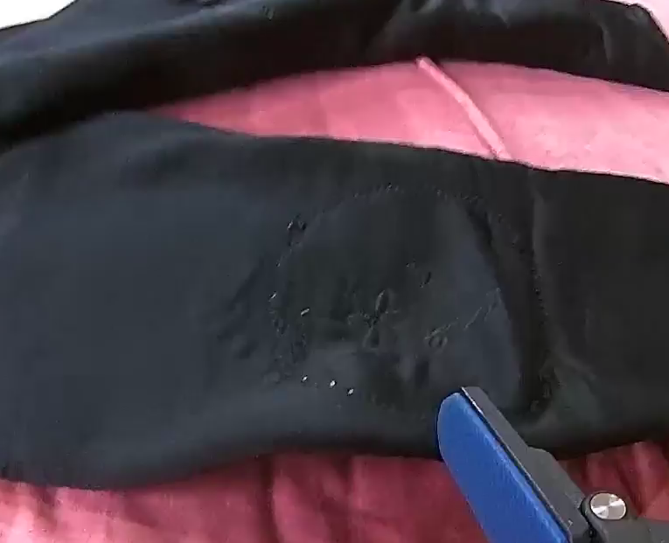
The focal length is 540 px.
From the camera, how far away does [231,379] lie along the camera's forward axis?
0.683ft

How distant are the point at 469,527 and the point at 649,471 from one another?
0.298 ft

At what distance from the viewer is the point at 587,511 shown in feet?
0.257

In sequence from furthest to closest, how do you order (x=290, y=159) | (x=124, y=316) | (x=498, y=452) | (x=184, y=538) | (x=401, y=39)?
(x=401, y=39), (x=290, y=159), (x=124, y=316), (x=184, y=538), (x=498, y=452)

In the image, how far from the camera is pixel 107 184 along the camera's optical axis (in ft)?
0.870

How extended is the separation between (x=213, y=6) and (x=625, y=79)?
1.147 feet

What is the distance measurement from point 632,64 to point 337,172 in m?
0.317

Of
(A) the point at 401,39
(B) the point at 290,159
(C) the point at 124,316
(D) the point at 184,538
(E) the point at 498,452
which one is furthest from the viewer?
(A) the point at 401,39

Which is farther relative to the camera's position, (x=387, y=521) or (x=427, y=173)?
(x=427, y=173)

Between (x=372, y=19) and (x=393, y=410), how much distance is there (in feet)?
0.904

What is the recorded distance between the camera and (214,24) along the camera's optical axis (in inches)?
12.66

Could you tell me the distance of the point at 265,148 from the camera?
0.287 m

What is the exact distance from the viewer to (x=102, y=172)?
27.0 centimetres

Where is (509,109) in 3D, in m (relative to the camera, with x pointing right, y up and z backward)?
(0.124, 0.106, -0.345)

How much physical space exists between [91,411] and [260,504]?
0.076 meters

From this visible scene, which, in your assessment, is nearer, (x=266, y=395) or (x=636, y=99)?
(x=266, y=395)

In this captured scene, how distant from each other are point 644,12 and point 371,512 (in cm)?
52.3

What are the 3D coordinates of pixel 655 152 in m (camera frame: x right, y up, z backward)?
(0.240, 0.078, -0.338)

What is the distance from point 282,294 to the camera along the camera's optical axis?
235mm

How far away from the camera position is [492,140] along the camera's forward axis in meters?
0.316

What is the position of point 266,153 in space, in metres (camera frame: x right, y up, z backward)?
(-0.036, 0.063, -0.284)

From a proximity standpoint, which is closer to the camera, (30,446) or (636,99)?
(30,446)

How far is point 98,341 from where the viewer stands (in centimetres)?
21.1
